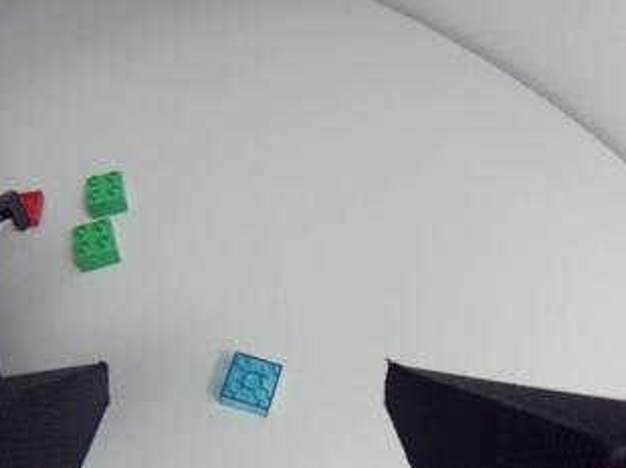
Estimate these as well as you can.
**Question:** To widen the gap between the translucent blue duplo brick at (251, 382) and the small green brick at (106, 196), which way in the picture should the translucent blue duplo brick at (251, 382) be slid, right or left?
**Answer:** right

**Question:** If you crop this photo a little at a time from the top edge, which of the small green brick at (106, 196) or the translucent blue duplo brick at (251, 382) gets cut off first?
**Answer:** the small green brick

